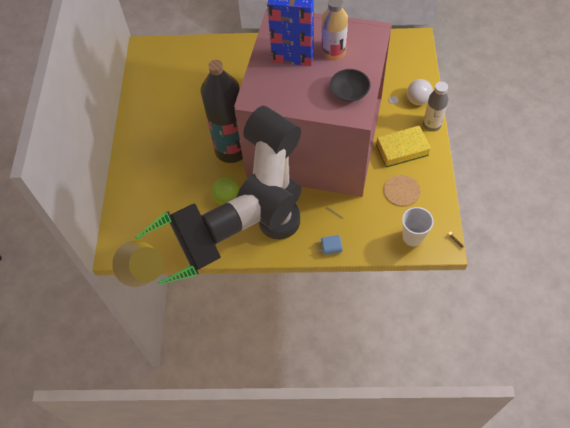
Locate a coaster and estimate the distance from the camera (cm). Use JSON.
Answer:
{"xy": [402, 190], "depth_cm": 158.2}

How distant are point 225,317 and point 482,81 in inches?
56.52

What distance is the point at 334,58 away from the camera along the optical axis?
1.438m

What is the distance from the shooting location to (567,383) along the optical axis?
208.7cm

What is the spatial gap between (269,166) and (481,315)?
128.4cm

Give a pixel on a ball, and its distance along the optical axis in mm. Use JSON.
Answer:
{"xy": [419, 92], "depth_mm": 1658}

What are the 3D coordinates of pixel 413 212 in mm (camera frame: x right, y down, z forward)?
(292, -2, 1482)

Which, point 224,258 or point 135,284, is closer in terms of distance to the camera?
point 135,284

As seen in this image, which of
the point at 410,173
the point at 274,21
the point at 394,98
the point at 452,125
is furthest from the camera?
the point at 452,125

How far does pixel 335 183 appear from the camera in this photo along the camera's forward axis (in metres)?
1.557

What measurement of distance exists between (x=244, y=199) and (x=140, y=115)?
658mm

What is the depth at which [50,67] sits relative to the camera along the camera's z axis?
1291 millimetres

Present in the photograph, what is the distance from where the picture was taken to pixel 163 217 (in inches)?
45.11

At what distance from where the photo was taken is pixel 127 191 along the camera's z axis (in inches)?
63.69

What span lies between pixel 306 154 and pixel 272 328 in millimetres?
910

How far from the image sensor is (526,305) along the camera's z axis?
222.0 centimetres

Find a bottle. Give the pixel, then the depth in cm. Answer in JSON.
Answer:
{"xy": [221, 112], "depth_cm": 146.8}

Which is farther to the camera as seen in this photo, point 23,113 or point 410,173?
point 23,113

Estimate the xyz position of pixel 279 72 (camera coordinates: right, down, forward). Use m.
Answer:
(-0.012, -0.310, 1.435)

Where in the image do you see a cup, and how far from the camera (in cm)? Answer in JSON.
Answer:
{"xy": [137, 264], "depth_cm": 108.7}

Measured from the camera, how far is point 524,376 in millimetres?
2103
